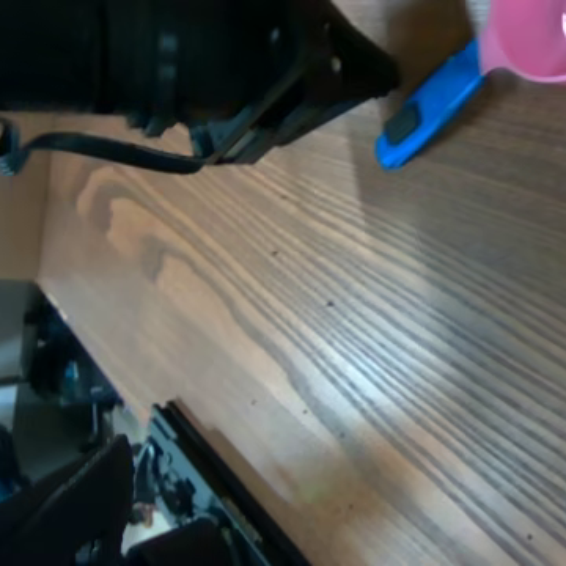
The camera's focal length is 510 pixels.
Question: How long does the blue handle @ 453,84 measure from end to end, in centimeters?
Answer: 7.2 cm

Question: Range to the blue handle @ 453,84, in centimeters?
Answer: 23.9 cm

